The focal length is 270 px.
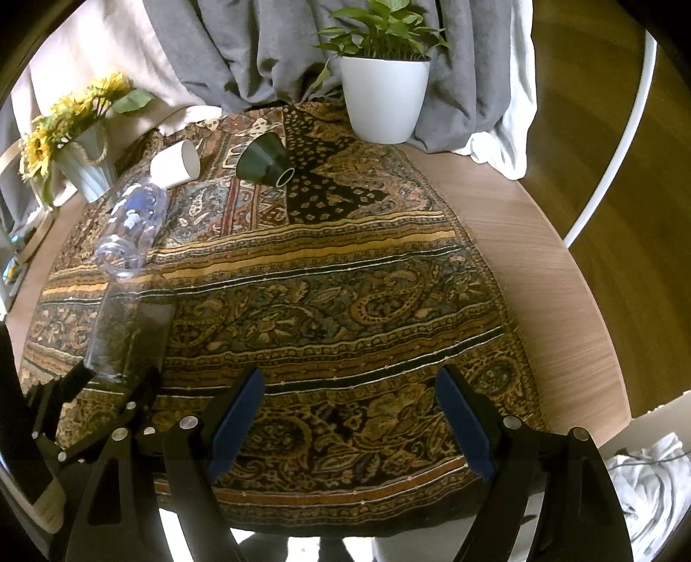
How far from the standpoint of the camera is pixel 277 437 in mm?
156

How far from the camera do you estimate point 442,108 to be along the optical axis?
1.070 ft

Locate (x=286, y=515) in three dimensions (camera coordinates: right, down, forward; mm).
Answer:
(-40, 142, 125)

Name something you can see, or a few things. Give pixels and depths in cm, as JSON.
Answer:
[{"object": "dark green cup", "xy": [263, 161], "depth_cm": 27.3}, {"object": "white plant pot", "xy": [384, 97], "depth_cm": 30.3}, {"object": "white cup", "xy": [176, 164], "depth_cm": 28.4}]

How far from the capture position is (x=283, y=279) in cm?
22.8

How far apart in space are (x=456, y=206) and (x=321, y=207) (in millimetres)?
161

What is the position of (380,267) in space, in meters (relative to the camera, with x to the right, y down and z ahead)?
(0.028, -0.026, 0.236)

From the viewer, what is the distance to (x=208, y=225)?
10.70 inches

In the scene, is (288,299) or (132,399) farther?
(288,299)

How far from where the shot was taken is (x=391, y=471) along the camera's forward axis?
0.144 metres

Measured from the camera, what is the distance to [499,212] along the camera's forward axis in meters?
0.294

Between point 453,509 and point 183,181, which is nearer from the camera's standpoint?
point 453,509

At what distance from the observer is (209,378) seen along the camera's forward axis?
0.177 m

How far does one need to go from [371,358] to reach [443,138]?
14.26 inches

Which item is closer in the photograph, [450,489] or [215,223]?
[450,489]

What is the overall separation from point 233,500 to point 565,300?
13.95 inches

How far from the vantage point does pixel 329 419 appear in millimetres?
165

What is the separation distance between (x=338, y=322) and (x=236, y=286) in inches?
3.91
